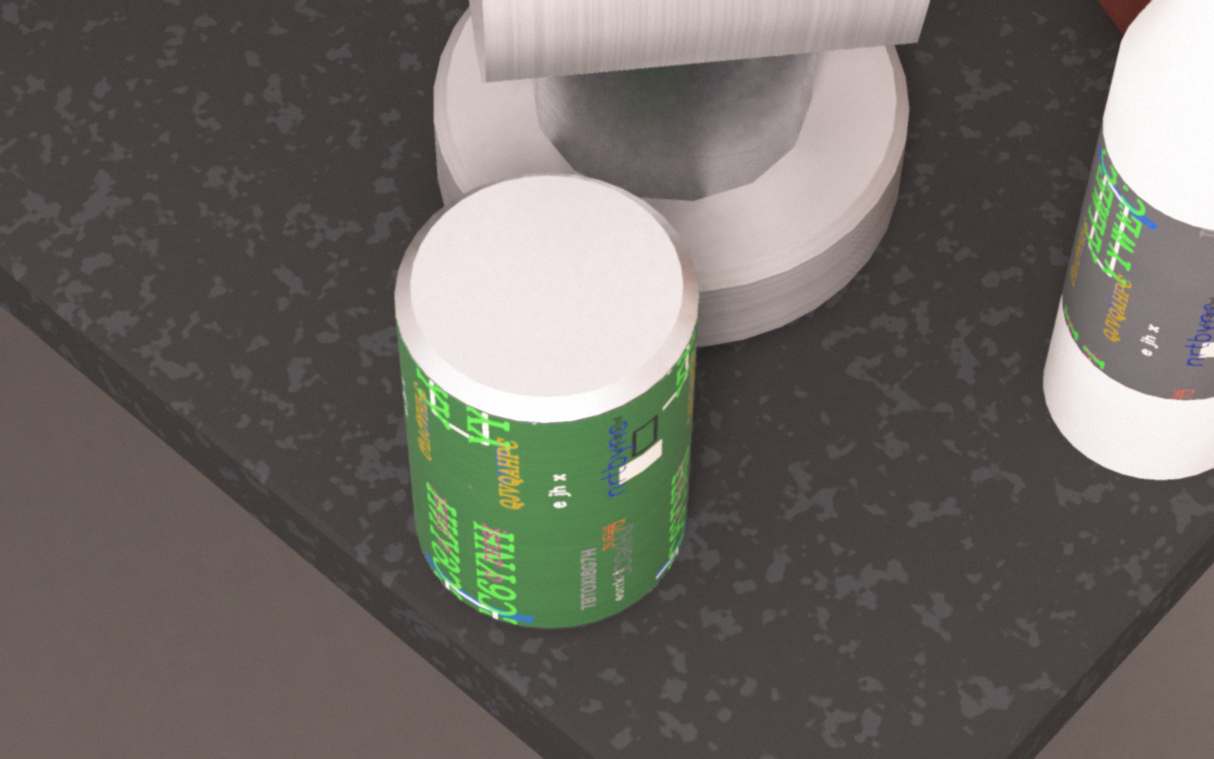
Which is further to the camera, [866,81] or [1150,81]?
[866,81]

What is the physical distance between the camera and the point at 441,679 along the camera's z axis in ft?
5.726

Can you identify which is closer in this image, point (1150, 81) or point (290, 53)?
point (1150, 81)

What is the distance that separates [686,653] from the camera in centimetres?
77.9

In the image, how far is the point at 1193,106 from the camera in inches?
27.14

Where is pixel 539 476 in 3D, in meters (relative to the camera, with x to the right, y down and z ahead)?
(-0.016, 0.024, 0.713)

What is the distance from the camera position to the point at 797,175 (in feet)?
2.699

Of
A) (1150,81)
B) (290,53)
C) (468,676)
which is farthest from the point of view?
(290,53)

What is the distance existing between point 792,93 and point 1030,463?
0.399 ft

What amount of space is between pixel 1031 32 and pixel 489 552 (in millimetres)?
265

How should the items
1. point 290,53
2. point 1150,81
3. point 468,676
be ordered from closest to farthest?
point 1150,81
point 468,676
point 290,53

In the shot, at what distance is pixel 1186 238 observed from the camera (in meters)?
0.720

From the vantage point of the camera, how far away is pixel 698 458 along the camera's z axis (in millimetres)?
812

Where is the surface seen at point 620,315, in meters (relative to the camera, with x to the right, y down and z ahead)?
(0.003, -0.015, 0.705)

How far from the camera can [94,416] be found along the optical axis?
1846 millimetres

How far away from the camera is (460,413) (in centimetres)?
70.1

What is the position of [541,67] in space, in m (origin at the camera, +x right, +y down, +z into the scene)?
(-0.017, -0.080, 0.749)

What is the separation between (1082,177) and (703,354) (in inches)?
5.11

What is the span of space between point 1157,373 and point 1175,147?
8.9 centimetres

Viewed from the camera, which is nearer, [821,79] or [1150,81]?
[1150,81]

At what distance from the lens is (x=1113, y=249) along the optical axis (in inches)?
29.24

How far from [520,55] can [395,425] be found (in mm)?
127

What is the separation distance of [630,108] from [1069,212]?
151mm
